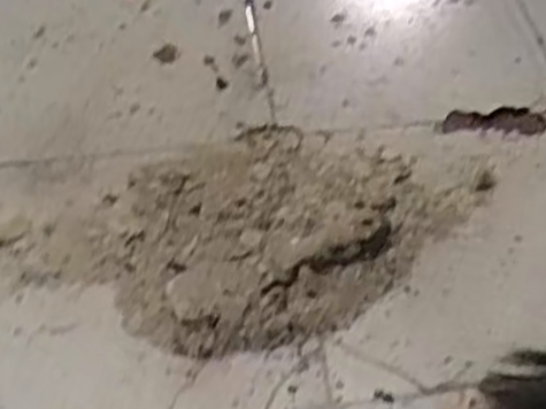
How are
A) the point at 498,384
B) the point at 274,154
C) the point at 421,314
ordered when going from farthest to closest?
the point at 274,154 → the point at 421,314 → the point at 498,384

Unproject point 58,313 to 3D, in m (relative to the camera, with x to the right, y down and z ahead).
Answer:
(-0.170, 0.087, 0.738)

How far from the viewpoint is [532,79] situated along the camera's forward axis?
0.949m

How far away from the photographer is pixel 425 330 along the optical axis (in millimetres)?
720

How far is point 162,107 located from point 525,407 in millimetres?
461

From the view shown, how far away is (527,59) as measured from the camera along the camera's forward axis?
0.960 m

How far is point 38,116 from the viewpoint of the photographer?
91.5 centimetres

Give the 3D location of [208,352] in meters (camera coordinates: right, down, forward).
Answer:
(-0.049, 0.114, 0.707)

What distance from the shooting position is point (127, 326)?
72.6 cm

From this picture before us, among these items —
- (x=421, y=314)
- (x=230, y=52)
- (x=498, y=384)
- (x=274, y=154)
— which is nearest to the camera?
(x=498, y=384)

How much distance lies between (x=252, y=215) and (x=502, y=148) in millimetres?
257

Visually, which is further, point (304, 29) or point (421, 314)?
point (304, 29)

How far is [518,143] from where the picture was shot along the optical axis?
2.902ft

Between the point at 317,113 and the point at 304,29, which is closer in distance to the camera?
the point at 317,113

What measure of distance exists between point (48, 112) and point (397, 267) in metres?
0.383

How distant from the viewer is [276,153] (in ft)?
2.859

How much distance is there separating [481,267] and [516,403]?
0.151 meters

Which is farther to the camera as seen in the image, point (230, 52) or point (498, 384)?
point (230, 52)

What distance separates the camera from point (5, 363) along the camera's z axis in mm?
706

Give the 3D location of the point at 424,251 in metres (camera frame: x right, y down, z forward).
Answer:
(0.130, 0.040, 0.780)

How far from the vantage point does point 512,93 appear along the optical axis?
3.052ft

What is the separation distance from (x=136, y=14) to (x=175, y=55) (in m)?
0.081

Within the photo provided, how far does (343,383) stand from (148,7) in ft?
1.725
